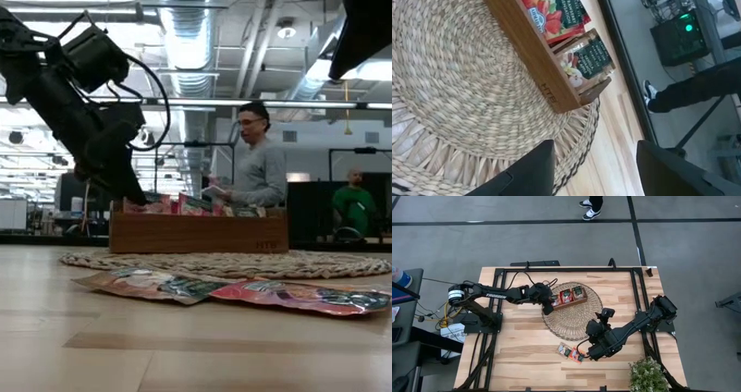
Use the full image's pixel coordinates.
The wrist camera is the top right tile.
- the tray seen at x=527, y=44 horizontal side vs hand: Left.
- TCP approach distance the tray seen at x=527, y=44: 22.7 centimeters.
